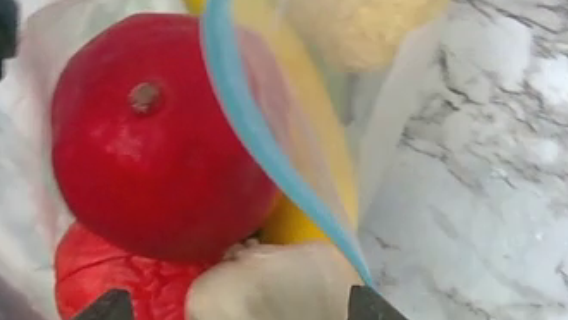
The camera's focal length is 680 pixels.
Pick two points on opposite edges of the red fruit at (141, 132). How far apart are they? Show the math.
True size: about 6.8 cm
Edge pixels: (98, 37), (200, 260)
Apparent size = sqrt((200 - 98)^2 + (260 - 37)^2) = 245 px
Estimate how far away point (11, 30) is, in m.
0.139
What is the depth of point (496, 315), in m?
0.310
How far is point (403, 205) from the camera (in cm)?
32.2
